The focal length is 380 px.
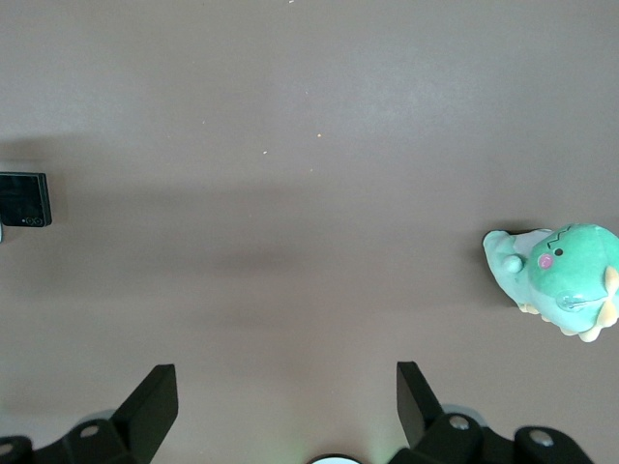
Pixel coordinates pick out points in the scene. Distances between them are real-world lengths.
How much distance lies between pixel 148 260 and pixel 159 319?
0.104 meters

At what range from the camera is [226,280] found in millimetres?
602

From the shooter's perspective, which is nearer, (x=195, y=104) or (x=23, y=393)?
(x=195, y=104)

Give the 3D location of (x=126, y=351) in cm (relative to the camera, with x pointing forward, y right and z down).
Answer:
(64.2, -32.1, 20.4)

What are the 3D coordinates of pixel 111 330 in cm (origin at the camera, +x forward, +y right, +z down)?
(63.4, -34.1, 16.5)

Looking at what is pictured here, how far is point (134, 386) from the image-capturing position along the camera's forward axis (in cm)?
65.8

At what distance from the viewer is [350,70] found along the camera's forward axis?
20.33 inches

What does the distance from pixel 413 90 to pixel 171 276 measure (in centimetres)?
46.5

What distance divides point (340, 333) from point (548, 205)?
37.1 centimetres

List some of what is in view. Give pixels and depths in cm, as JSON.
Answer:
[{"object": "phone", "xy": [22, 199], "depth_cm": 56.7}]

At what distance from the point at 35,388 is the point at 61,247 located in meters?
0.281

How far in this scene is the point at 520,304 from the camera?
547 millimetres

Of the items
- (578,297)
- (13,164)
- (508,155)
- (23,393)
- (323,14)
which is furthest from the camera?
(23,393)

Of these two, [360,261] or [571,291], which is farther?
[360,261]

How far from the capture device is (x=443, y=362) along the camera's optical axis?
619mm

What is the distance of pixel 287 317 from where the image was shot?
0.612 meters

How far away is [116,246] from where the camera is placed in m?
0.597

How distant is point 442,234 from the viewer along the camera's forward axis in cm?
56.6
